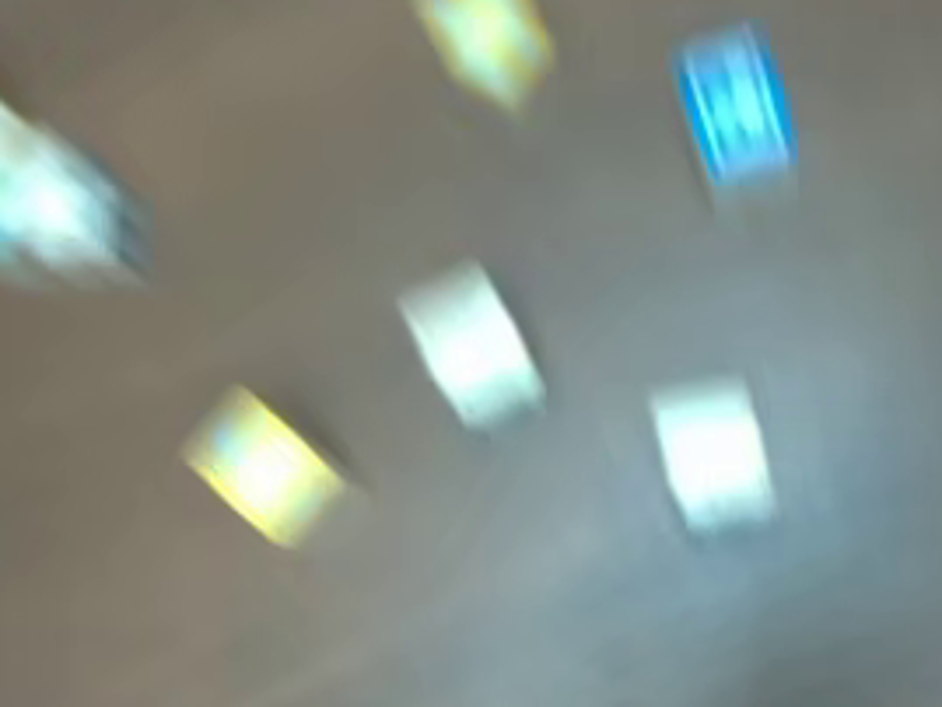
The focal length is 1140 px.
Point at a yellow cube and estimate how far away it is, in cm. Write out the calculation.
Location: (253, 460)
Edges: (229, 502), (296, 435)
Apparent span = √((296 − 229)² + (502 − 435)²) = 95 px
Actual span ≈ 3.2 cm
Distance from the camera = focal length × actual span / apparent span = 1140 × 3.2 / 95 = 38.4 cm
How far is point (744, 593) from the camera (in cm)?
37.0
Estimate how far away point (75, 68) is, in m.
0.46
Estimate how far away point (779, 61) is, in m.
0.41
